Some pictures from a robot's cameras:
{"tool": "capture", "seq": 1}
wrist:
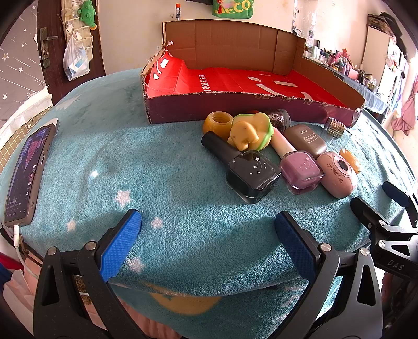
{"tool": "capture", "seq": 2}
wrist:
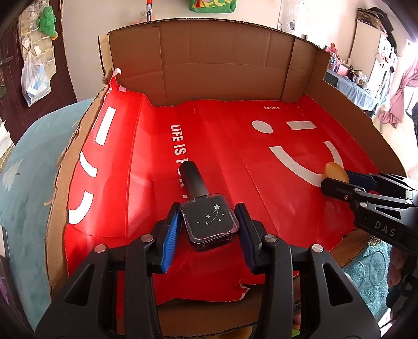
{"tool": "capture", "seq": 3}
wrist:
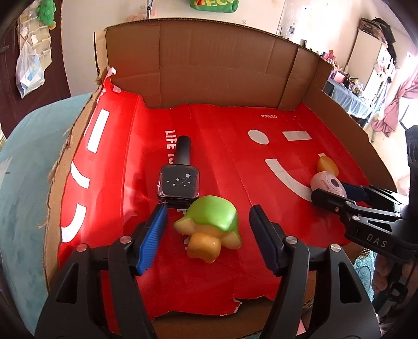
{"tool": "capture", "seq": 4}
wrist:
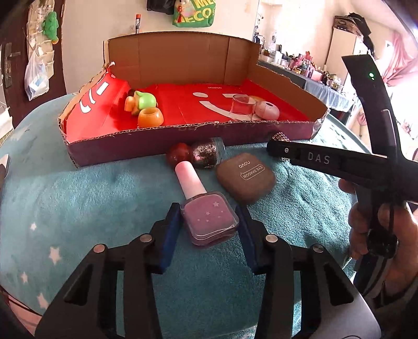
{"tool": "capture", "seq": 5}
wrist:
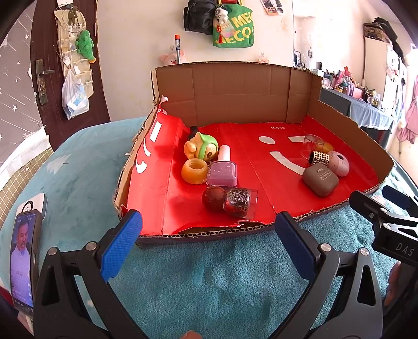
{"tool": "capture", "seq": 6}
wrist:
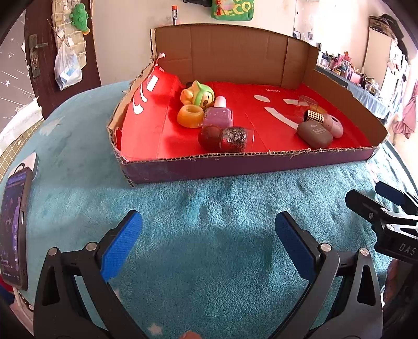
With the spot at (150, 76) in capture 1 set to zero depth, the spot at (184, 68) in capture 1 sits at 14.5 centimeters.
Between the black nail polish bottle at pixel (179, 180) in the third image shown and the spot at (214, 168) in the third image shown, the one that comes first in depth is the black nail polish bottle at pixel (179, 180) in the third image shown.
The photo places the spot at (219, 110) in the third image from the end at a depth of 25.9 centimeters.
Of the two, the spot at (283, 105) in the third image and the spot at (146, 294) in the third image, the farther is the spot at (283, 105) in the third image.
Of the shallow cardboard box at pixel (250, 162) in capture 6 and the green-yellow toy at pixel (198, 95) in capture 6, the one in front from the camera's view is the shallow cardboard box.
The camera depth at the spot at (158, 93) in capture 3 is 20.4 centimeters.
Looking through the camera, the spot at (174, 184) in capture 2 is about 14.4 centimeters away.
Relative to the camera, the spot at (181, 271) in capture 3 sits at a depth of 10.0 centimeters.
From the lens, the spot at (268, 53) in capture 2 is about 19.7 centimeters away.
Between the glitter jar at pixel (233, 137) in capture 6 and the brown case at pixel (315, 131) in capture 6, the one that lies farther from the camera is the brown case.
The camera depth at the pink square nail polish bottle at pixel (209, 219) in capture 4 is 10.0 centimeters.
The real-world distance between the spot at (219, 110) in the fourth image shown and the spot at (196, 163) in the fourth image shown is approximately 14.2 centimeters.
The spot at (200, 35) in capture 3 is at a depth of 15.2 centimeters.
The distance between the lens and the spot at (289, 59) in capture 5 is 111.0 centimeters.
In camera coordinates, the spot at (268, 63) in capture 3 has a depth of 20.0 centimeters.
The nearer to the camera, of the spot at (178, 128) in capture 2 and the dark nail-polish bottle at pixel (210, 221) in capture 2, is the dark nail-polish bottle at pixel (210, 221) in capture 2.
